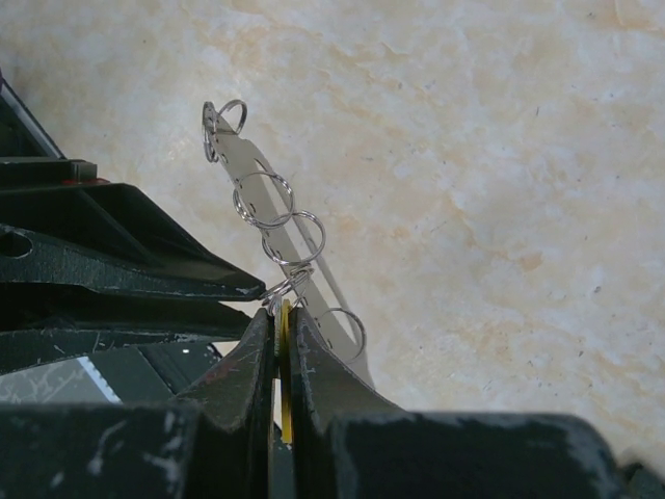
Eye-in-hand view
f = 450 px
1. How far is the spot at (558,372) from where the picture was taken in inches?
Roughly 15.8 inches.
2. Report the point-to-point distance between the spot at (558,372) and the spot at (245,224). Answer in inches.
Roughly 12.1 inches.
3. So how far is the spot at (459,239) from the spot at (596,66) in inches?
Roughly 7.0 inches.
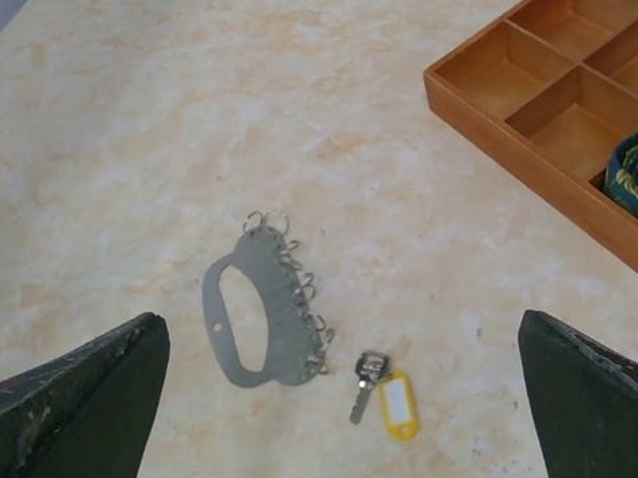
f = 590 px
4. How far is the spot at (114,309) from where the picture was taken in inches?
Roughly 20.4 inches.
5. Report the point-to-point distance between the spot at (204,200) and the spot at (64,172). Answer in inches.
Roughly 7.3 inches.
6. So how far is the spot at (114,309) from the spot at (4,300) in inches?
Roughly 4.9 inches.
